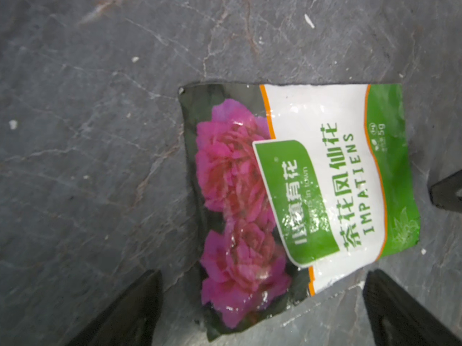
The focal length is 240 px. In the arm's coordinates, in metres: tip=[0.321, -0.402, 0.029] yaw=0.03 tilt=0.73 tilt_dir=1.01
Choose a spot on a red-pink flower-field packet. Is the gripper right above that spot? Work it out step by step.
Red-pink flower-field packet: at (298, 165)
Spot straight below the gripper: (250, 267)
Offset right in the picture ~ 0.029 m
Offset up in the picture ~ 0.042 m
Picture right, in the arm's axes = (cos(yaw), sin(yaw)) = (cos(0.03), sin(0.03)) = (1.000, 0.030)
Picture up, in the arm's axes = (-sin(yaw), cos(yaw)) = (-0.030, 1.000)
Move = offset right * picture right + offset up * picture up = 0.029 * (1.000, 0.030) + 0.042 * (-0.030, 1.000) = (0.028, 0.043) m
New position = tip + move = (0.321, -0.402) + (0.028, 0.043) = (0.349, -0.359) m
Distance to move = sqrt(0.028**2 + 0.043**2) = 0.051 m
Lined up (within 0.02 m)? 0.051 >= 0.02, so no
